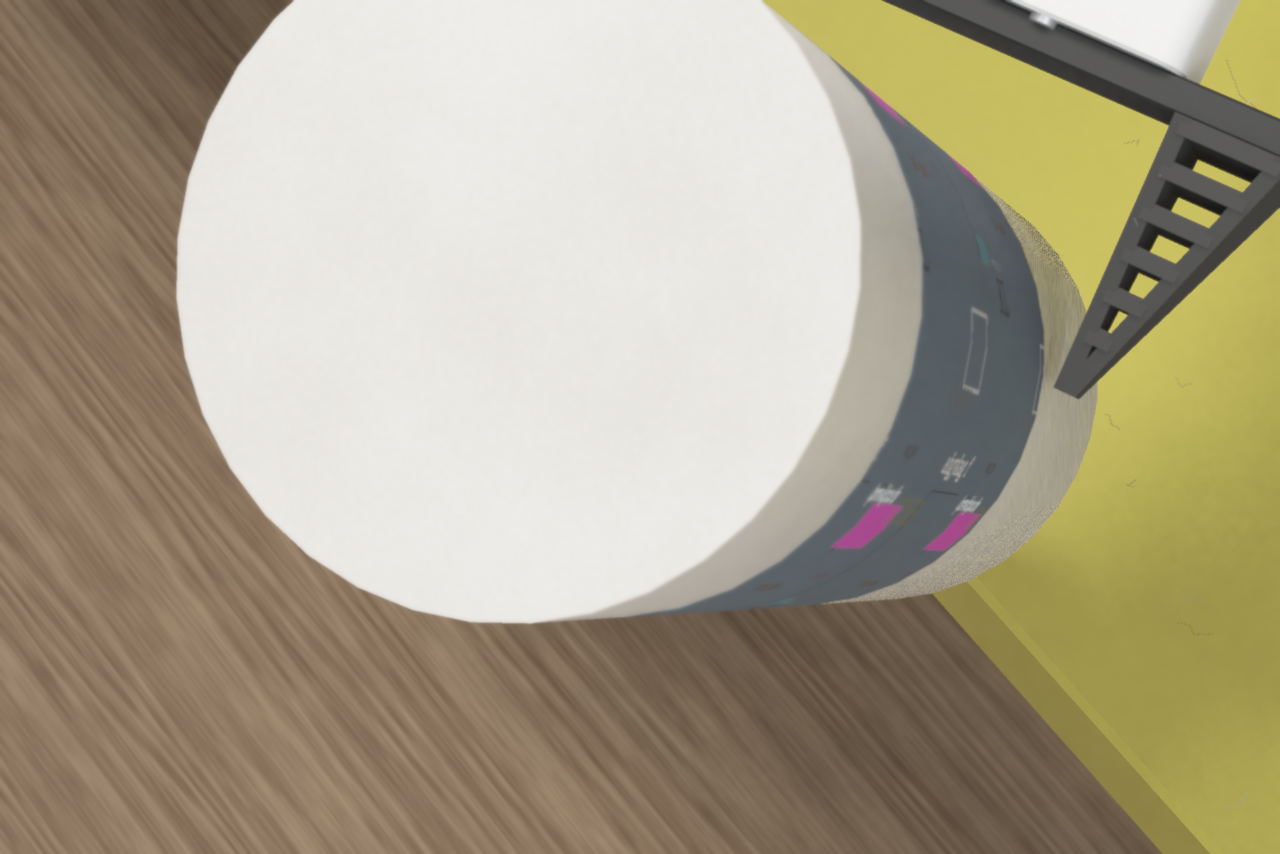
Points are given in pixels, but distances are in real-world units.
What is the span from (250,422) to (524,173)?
1.84 inches

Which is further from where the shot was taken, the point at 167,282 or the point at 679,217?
the point at 167,282

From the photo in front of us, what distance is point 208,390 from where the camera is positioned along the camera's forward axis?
13.61 inches

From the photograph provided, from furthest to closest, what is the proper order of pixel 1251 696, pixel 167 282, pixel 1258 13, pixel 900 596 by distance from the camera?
pixel 167 282 > pixel 1258 13 > pixel 1251 696 > pixel 900 596

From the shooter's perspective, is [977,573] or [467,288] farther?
[977,573]

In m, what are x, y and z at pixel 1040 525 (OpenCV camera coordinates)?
(0.079, 0.020, 0.545)

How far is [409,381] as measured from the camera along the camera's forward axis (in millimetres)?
338

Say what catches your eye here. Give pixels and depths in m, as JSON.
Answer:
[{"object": "bottle", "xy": [614, 315], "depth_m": 0.331}]

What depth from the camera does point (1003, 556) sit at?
54.2cm

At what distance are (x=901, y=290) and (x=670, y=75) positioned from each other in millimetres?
42

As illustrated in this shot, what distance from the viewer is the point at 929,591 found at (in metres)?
0.542

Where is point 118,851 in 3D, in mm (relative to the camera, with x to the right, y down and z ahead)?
(-283, 230, 1493)

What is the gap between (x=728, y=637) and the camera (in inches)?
61.08

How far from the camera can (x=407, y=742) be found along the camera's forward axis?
1522 millimetres

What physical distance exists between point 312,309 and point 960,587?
38.8 cm

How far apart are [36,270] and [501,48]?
1.355m

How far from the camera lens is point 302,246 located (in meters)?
0.343

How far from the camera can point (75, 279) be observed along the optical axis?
164.4 centimetres
